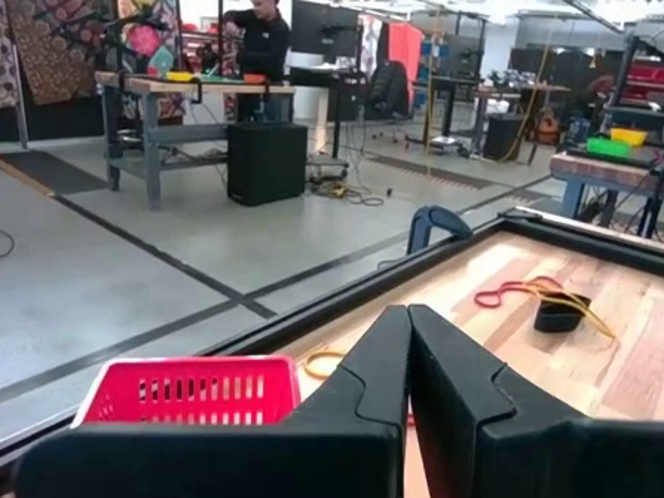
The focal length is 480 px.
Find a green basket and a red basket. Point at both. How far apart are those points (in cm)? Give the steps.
Green basket: pixel (603, 146), depth ≈ 180.4 cm
Red basket: pixel (230, 390), depth ≈ 29.5 cm
Difference across the image ≈ 107.9 cm
Depth difference = 180.4 - 29.5 = 150.9 cm
Straight-line distance = √(difference across the image² + depth difference²) = √(107.9² + 150.9²) = 185.5 cm
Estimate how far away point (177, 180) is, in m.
4.064
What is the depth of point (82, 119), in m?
4.592
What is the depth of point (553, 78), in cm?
494.1
